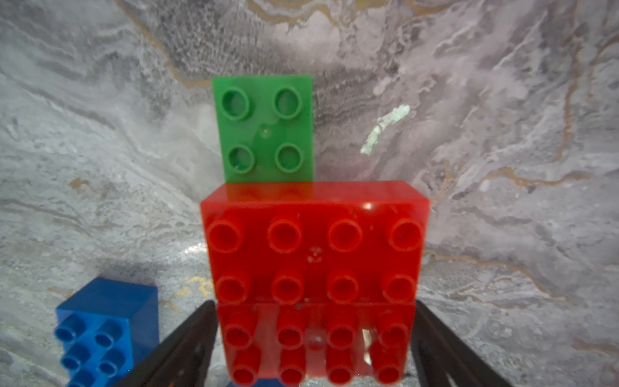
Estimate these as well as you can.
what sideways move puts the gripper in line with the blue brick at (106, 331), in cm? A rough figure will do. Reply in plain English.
The TCP must translate sideways to align with the blue brick at (106, 331), by 9 cm left.

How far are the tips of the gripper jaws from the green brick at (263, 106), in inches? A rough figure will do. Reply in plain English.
The Euclidean distance from the gripper fingertips to the green brick at (263, 106) is 3 in.

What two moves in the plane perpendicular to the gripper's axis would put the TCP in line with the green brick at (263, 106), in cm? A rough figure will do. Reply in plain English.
The alignment correction needed for the green brick at (263, 106) in gripper coordinates is 2 cm left and 8 cm up.

